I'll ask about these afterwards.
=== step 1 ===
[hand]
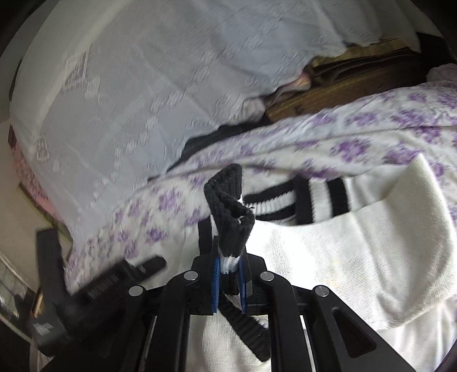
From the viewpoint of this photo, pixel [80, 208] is 698 mm away.
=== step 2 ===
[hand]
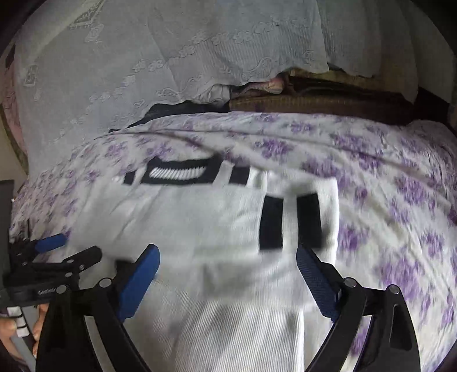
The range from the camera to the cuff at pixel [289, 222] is 174 mm.
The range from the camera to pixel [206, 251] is 166 mm.
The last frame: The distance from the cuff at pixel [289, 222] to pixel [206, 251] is 87 mm.
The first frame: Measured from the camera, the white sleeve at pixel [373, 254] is 115 mm away.
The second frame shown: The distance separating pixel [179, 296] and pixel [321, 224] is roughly 156 mm.
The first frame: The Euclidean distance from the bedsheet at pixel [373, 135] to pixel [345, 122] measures 53 mm.
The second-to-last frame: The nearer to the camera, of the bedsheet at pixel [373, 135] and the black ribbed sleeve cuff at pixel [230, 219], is the black ribbed sleeve cuff.
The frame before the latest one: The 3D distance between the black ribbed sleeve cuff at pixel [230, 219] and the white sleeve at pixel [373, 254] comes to 144 mm.
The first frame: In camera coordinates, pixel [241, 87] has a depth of 450 mm.
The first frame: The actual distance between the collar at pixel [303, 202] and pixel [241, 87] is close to 379 mm.
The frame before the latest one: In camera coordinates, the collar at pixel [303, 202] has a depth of 218 mm.
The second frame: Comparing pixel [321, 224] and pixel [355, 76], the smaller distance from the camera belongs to pixel [321, 224].
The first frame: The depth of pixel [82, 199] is 680 mm.
